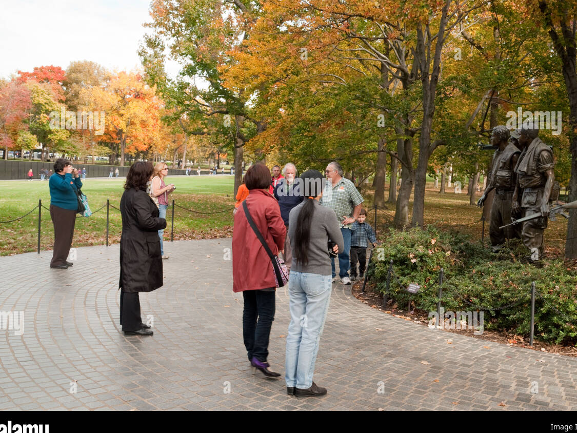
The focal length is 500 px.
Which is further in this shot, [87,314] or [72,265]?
[72,265]

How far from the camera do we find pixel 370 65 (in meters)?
22.2

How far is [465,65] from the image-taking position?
1701 cm

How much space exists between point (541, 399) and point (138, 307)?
177 inches

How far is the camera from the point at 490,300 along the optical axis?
7.05 meters

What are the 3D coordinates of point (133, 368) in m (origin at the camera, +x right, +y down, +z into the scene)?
(-1.54, 1.50, 4.99)

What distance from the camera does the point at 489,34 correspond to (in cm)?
1743

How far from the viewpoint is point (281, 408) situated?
4204 millimetres

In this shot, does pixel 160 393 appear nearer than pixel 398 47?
Yes

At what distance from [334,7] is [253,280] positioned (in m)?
10.6

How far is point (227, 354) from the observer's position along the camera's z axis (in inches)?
218

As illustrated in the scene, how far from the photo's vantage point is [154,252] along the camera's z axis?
239 inches

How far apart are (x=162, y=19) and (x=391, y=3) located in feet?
73.3

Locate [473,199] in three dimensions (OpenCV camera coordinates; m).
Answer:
(14.51, -1.35, 38.50)

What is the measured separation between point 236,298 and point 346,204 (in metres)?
2.52

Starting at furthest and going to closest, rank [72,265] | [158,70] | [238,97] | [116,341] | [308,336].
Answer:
1. [158,70]
2. [238,97]
3. [72,265]
4. [116,341]
5. [308,336]

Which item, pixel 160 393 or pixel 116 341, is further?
pixel 116 341

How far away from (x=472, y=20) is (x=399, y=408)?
1663 centimetres

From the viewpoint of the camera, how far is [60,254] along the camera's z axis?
995cm

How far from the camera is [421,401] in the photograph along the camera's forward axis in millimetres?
4386

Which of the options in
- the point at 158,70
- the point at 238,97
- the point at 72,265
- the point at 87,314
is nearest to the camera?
the point at 87,314

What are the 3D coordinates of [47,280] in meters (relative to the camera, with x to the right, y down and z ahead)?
(-4.21, 1.11, 8.82)

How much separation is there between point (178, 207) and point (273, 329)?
13042 millimetres
